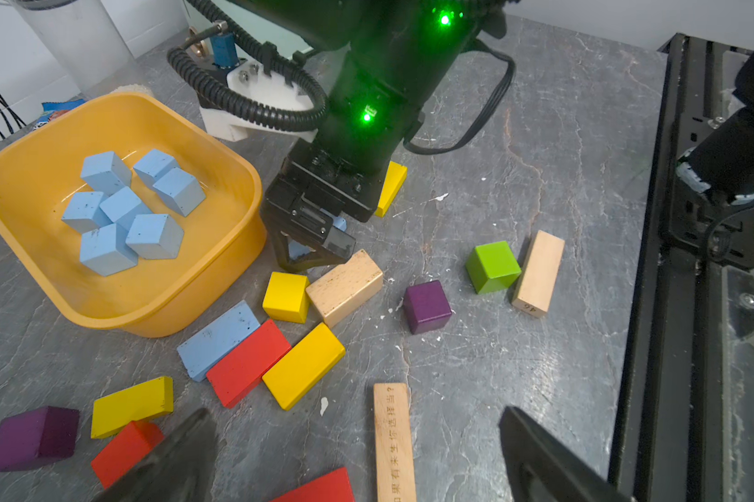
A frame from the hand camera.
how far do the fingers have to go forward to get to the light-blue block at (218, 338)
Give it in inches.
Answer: That'd be 4.8in.
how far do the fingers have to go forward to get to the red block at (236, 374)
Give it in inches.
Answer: That'd be 4.0in.
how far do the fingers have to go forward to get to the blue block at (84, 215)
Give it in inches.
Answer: That'd be 8.0in.
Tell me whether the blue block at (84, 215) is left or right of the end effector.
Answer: I'm going with left.
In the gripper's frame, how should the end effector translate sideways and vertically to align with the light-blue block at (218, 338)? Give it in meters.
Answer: Move 0.110m to the left and 0.087m down.
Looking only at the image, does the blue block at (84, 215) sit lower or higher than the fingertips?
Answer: In the image, the blue block at (84, 215) appears higher than the fingertips.
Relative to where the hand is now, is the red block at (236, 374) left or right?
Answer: The answer is left.
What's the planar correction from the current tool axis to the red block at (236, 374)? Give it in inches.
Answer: Shift 3.6in to the left and 3.9in down.
